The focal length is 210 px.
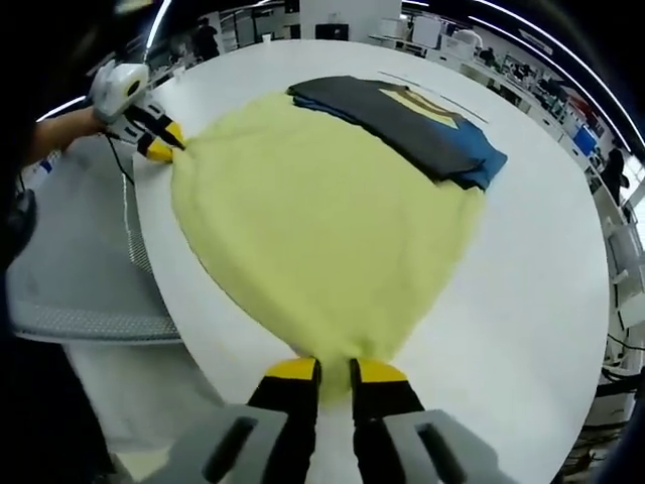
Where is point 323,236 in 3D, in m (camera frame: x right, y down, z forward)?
(-0.006, -0.016, 0.155)

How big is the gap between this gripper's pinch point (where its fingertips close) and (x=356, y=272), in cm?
4.8

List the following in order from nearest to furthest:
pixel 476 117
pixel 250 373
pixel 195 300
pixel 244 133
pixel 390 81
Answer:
pixel 250 373
pixel 195 300
pixel 244 133
pixel 476 117
pixel 390 81

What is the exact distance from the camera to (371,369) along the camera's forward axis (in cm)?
9.4

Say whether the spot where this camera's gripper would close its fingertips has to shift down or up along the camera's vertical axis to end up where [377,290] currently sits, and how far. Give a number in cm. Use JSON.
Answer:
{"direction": "up", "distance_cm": 3.4}

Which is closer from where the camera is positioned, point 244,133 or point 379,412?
point 379,412

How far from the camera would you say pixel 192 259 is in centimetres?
15.3

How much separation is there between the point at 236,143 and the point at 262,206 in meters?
0.12

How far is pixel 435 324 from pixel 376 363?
2.12 inches

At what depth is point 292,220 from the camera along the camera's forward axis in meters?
0.16

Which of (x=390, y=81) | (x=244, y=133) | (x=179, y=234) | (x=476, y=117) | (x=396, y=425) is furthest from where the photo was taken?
(x=390, y=81)

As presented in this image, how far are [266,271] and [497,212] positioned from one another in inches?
8.77

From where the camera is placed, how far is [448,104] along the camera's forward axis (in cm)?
29.2

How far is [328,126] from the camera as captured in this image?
217 millimetres

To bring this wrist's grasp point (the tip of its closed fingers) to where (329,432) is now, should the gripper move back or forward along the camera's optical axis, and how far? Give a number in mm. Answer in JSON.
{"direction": "back", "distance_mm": 28}

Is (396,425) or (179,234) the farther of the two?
(179,234)

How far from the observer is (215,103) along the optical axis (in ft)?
0.96

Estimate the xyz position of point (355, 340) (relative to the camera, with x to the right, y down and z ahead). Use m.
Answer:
(0.014, 0.050, 0.123)

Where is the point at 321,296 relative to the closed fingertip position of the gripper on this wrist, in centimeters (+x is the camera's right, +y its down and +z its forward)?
(-1.7, -3.0, 0.8)

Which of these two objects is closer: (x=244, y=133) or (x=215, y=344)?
(x=215, y=344)

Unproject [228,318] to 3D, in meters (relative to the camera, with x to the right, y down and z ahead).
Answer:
(-0.073, 0.042, 0.133)

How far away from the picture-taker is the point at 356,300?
5.28 inches

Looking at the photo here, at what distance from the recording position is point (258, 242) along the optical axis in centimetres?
15.4

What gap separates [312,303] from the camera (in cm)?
13.4

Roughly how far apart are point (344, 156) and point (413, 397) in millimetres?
200

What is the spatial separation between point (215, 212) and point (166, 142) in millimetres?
165

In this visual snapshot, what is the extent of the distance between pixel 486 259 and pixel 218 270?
21.6cm
